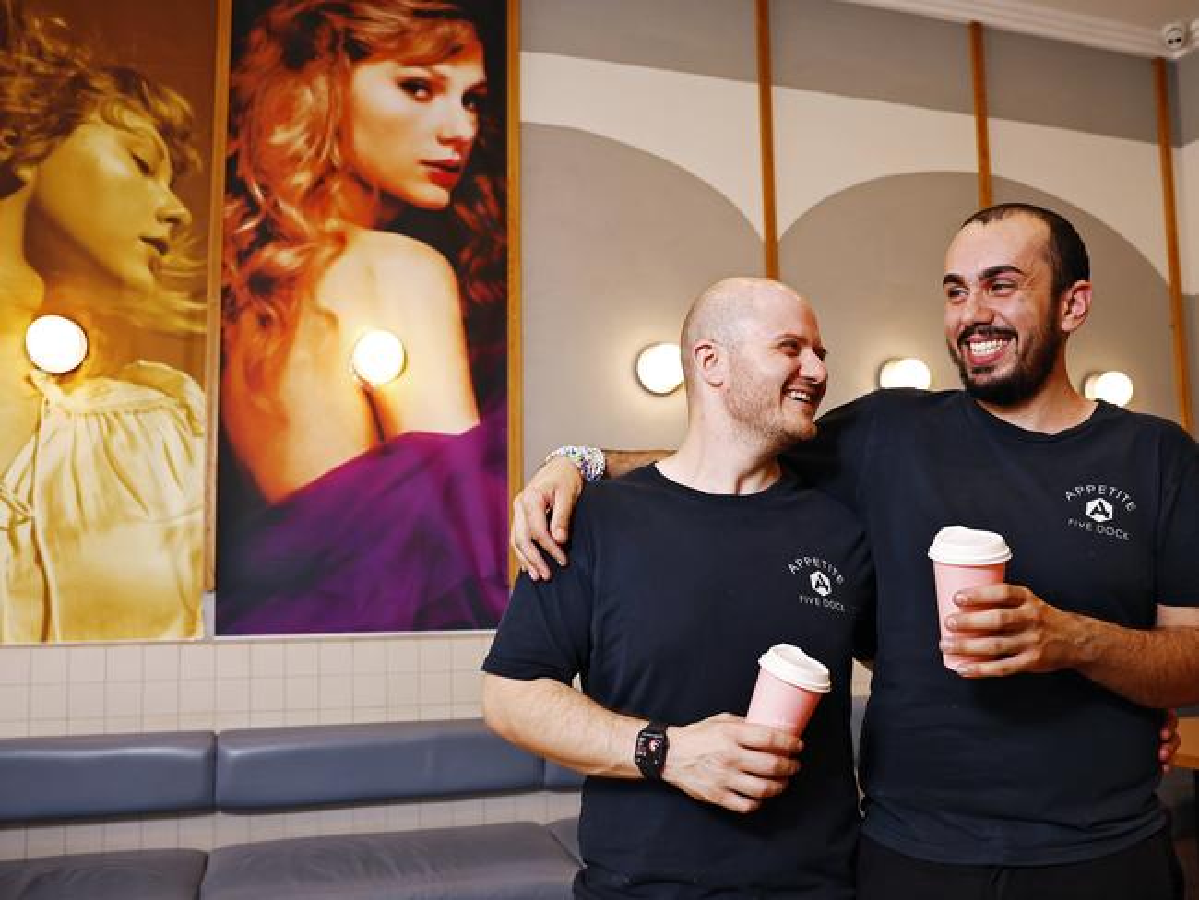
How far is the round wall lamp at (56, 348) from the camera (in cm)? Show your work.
Edges: (24, 345), (88, 345)
Actual size ≈ 22.5 cm
Apparent size = 88 − 24 = 64 px
Focal length ≈ 1050 px
Depth = focal length × actual size / apparent size = 1050 × 22.5 / 64 = 369.1 cm
